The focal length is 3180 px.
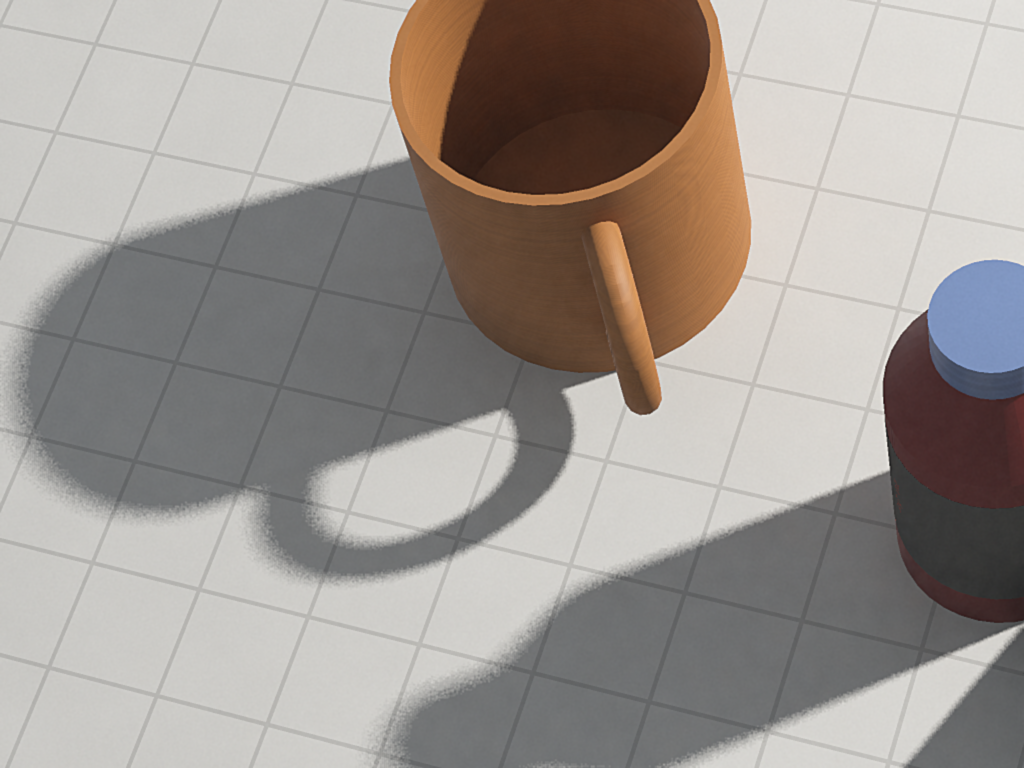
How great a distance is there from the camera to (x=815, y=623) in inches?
32.55

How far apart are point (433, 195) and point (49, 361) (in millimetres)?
141

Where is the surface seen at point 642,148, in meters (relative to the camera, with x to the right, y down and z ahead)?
(0.037, -0.067, 0.899)

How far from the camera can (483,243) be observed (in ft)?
2.703

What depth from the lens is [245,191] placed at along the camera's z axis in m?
0.918

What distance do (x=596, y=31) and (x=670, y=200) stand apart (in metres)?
0.081

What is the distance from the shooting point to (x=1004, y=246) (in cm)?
87.1

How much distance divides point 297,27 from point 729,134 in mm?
170

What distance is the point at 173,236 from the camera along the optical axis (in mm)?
914

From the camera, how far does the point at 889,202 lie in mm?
883

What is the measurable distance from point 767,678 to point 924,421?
10.2 centimetres

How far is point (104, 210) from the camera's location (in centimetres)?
92.2

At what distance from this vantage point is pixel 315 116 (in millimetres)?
926

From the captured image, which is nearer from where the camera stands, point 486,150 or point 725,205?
point 725,205

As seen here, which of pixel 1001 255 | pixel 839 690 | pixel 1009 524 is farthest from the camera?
pixel 1001 255

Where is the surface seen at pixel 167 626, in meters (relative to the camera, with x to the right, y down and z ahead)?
(-0.093, 0.065, 0.855)
